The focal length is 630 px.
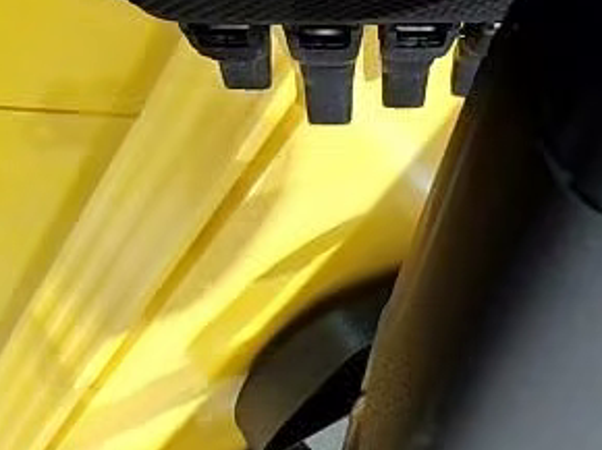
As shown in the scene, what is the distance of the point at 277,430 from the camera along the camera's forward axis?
401mm

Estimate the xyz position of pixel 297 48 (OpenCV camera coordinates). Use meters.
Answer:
(0.000, -0.039, 0.138)

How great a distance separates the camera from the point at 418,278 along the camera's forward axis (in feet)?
0.262

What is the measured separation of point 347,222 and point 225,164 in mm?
107

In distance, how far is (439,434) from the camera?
8.3cm

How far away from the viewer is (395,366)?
0.088 m

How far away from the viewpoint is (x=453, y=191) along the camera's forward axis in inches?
2.78

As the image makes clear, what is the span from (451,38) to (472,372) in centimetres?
7.4

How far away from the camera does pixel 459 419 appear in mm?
79

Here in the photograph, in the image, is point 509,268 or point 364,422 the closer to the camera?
point 509,268

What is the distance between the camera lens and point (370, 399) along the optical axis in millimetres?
99

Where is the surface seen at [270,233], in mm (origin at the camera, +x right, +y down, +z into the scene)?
(-12, 4, 281)

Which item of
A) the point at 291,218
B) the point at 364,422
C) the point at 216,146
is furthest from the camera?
the point at 291,218

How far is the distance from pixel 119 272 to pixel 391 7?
212 mm

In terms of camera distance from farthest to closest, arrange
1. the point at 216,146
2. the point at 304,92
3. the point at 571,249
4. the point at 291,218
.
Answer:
the point at 291,218
the point at 216,146
the point at 304,92
the point at 571,249

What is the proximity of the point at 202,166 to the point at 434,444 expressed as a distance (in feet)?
0.530

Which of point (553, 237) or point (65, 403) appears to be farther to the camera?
point (65, 403)

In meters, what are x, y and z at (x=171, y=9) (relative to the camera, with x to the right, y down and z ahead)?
(-0.018, -0.030, 0.089)

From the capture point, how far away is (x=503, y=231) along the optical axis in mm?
64

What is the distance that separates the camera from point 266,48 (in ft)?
0.463

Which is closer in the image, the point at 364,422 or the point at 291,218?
the point at 364,422

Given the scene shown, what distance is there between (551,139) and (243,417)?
39.1 centimetres
